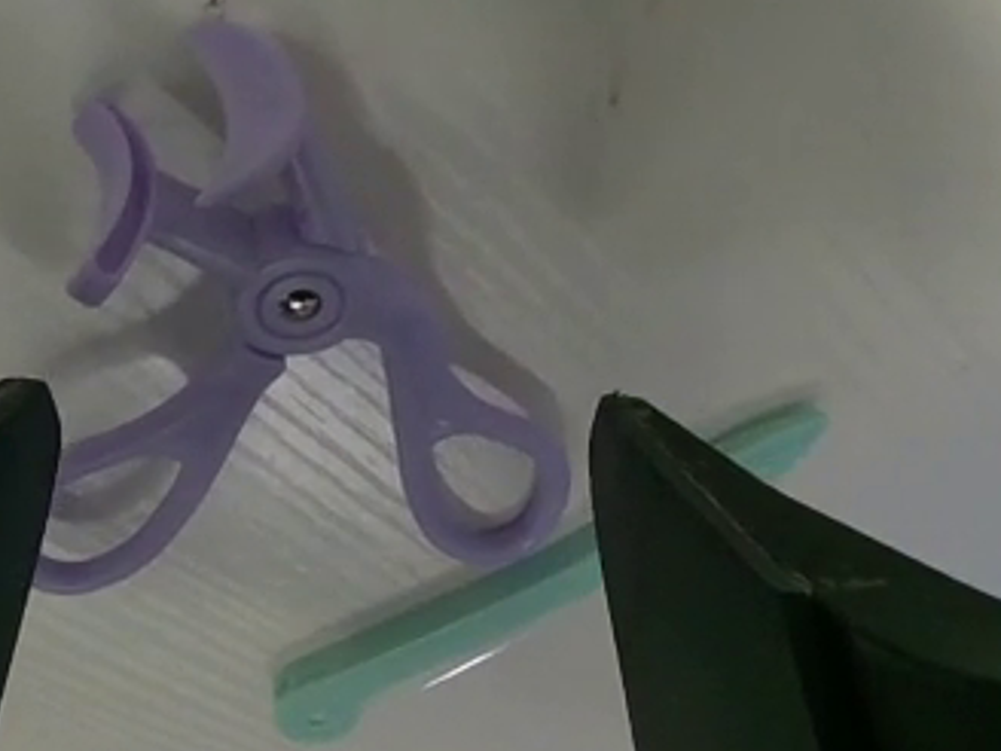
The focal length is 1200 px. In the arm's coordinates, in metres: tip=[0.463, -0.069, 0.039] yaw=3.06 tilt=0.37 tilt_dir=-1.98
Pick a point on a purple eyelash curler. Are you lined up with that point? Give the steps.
Purple eyelash curler: at (288, 309)
Going straight down, the gripper lands at: (306, 356)
Offset right in the image ~ -0.003 m
Offset up in the image ~ 0.008 m
Image right, in the arm's axes = (cos(yaw), sin(yaw)) = (cos(3.06), sin(3.06)) = (-0.997, 0.082)
Image up, in the arm's axes = (-sin(yaw), cos(yaw)) = (-0.082, -0.997)
Move = offset right * image right + offset up * image up = -0.003 * (-0.997, 0.082) + 0.008 * (-0.082, -0.997) = (0.002, -0.008) m
New position = tip + move = (0.463, -0.069) + (0.002, -0.008) = (0.465, -0.077) m
Distance to move = sqrt(0.002**2 + (-0.008)**2) = 0.008 m
Lined up (within 0.02 m)? 0.008 < 0.02, so yes
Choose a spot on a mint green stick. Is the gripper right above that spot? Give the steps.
Mint green stick: at (547, 572)
Going straight down, the gripper lands at: (306, 356)
Offset right in the image ~ 0.041 m
Offset up in the image ~ -0.054 m
Image right, in the arm's axes = (cos(yaw), sin(yaw)) = (cos(3.06), sin(3.06)) = (-0.997, 0.082)
Image up, in the arm's axes = (-sin(yaw), cos(yaw)) = (-0.082, -0.997)
Move = offset right * image right + offset up * image up = 0.041 * (-0.997, 0.082) + (-0.054) * (-0.082, -0.997) = (-0.036, 0.057) m
New position = tip + move = (0.463, -0.069) + (-0.036, 0.057) = (0.427, -0.012) m
Distance to move = sqrt((-0.036)**2 + 0.057**2) = 0.067 m
Lined up (within 0.02 m)? 0.067 >= 0.02, so no
